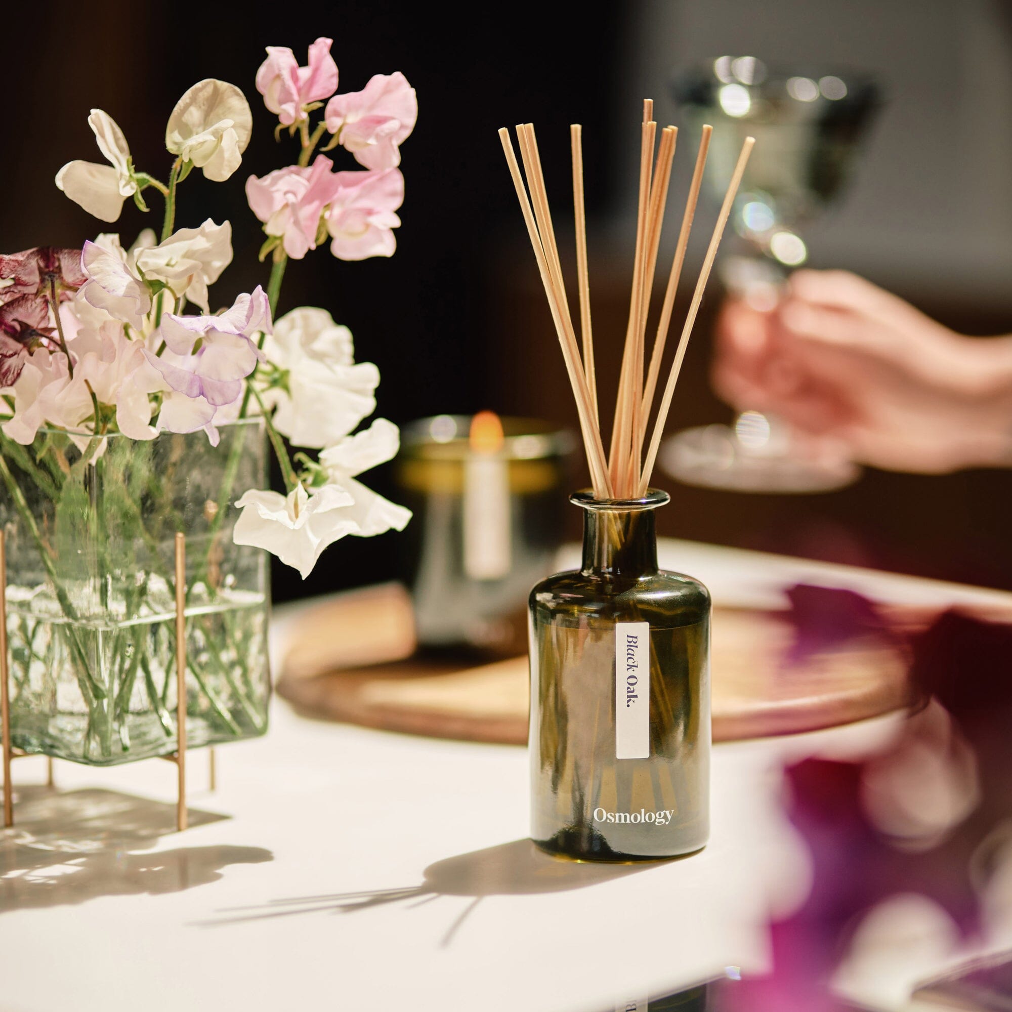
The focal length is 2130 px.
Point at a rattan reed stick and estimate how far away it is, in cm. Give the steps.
Position in the image: (562, 336)
Edge pixels: (505, 129), (608, 497)
Apparent size = √((608 - 505)² + (497 - 129)²) = 382 px
Real size ≈ 14.3 cm
Depth = focal length × real size / apparent size = 2130 × 14.3 / 382 = 79.7 cm
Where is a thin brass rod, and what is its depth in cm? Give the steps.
Position in the image: (180, 678)
Edge pixels: (178, 532), (180, 830)
Apparent size = √((180 - 178)² + (830 - 532)²) = 298 px
Real size ≈ 11.6 cm
Depth = focal length × real size / apparent size = 2130 × 11.6 / 298 = 82.9 cm
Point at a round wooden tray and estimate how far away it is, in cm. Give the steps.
Position in the image: (505, 682)
Edge pixels: (282, 672), (904, 687)
Apparent size = √((904 - 282)² + (687 - 672)²) = 622 px
Real size ≈ 29.6 cm
Depth = focal length × real size / apparent size = 2130 × 29.6 / 622 = 101.4 cm
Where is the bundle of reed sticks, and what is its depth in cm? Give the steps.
Position in the image: (647, 241)
Edge pixels: (623, 496), (644, 101)
Apparent size = √((644 - 623)² + (496 - 101)²) = 396 px
Real size ≈ 14.7 cm
Depth = focal length × real size / apparent size = 2130 × 14.7 / 396 = 79.1 cm
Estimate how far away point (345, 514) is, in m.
0.788
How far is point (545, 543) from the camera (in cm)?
106.3
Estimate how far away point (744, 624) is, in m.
1.109
